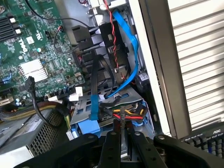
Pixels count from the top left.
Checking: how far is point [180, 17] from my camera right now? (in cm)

33.2

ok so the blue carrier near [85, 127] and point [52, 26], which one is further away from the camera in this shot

point [52, 26]

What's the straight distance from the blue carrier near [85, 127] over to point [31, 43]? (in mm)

216

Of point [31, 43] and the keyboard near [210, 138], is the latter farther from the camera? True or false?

True

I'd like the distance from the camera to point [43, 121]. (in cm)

24.0

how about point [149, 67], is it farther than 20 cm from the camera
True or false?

False

